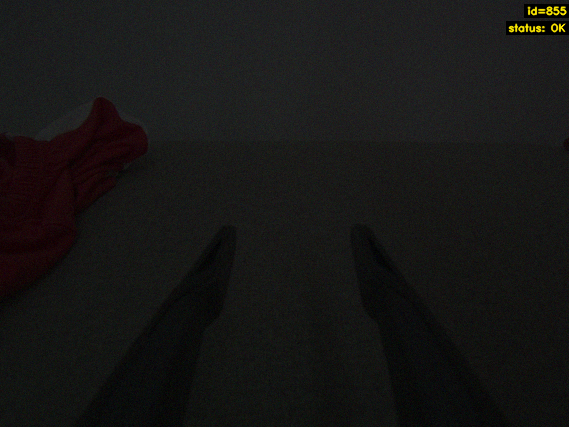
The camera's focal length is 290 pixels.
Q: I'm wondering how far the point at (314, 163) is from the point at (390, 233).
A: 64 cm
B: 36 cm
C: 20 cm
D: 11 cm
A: D
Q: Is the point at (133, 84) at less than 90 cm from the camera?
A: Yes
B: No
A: A
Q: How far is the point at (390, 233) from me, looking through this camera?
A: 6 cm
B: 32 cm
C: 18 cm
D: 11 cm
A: C
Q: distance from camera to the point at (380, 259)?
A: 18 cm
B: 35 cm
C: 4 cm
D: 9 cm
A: D
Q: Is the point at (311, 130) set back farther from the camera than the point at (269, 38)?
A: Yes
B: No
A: A
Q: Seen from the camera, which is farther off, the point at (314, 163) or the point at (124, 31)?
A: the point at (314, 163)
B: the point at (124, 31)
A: B
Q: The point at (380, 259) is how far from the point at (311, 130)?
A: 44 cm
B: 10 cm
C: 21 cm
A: A
